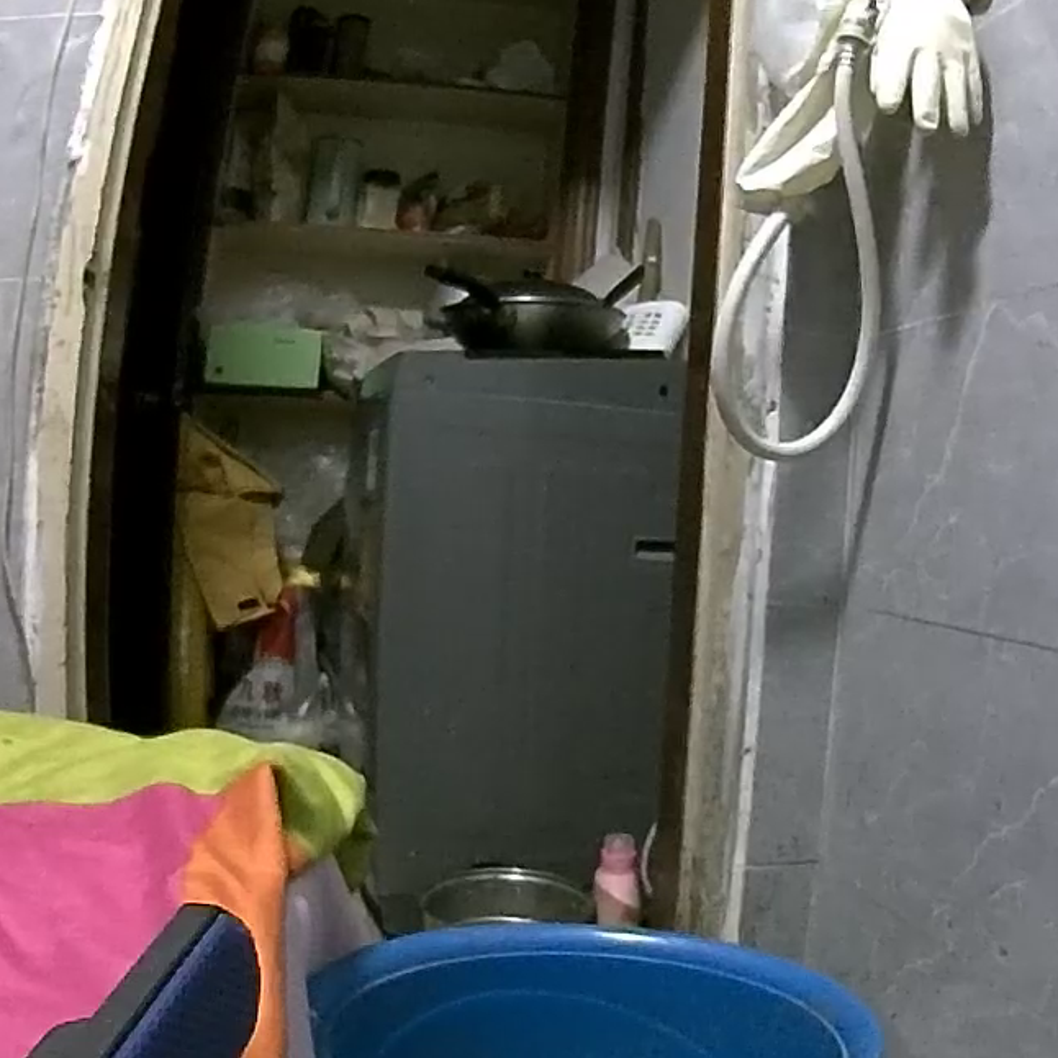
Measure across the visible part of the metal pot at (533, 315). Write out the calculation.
Real size: about 29.7 cm
Edges: (441, 308), (621, 314)
Size in pixels = sqrt((621 - 441)^2 + (314 - 308)^2) = 180 px
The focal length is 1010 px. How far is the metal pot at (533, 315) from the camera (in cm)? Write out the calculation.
Depth = focal length * real size / size in pixels = 1010 * 29.7 / 180 = 166.7 cm
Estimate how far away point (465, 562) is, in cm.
133.8
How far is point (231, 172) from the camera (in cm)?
195.7
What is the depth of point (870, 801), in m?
1.01
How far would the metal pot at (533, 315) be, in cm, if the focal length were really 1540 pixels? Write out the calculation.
Depth = focal length * real size / size in pixels = 1540 * 29.7 / 180 = 254.1 cm
